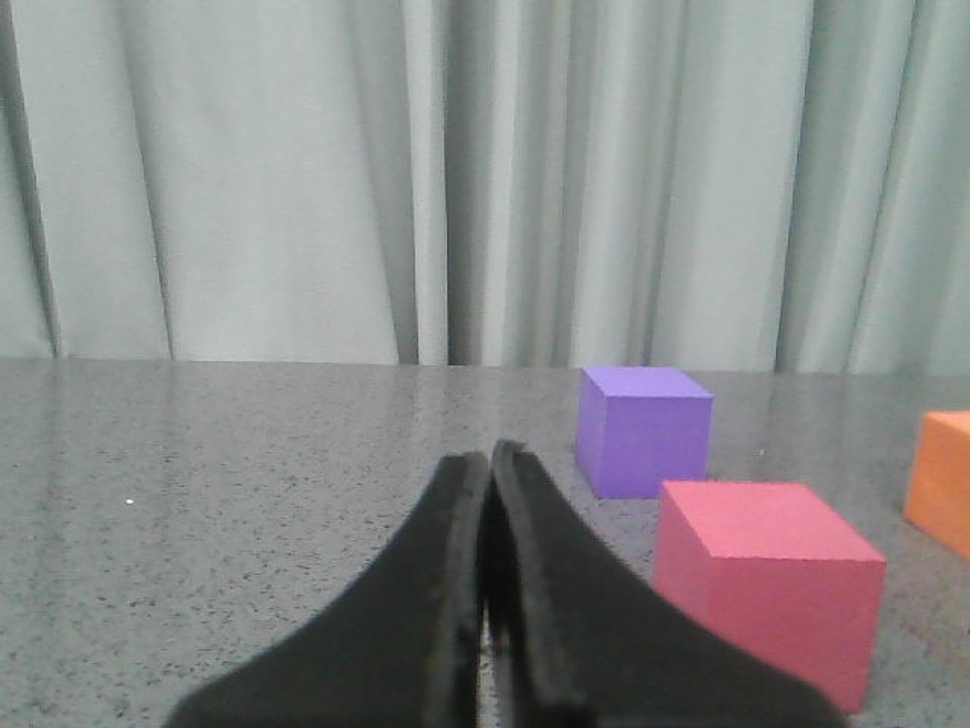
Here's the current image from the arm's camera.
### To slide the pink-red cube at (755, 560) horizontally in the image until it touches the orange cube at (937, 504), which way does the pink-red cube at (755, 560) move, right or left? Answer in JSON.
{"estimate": "right"}

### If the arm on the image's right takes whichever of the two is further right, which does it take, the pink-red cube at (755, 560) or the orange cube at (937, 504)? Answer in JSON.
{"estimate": "the orange cube"}

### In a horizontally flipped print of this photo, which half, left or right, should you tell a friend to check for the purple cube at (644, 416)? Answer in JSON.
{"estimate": "left"}

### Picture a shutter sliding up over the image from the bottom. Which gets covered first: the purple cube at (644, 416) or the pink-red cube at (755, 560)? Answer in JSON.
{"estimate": "the pink-red cube"}

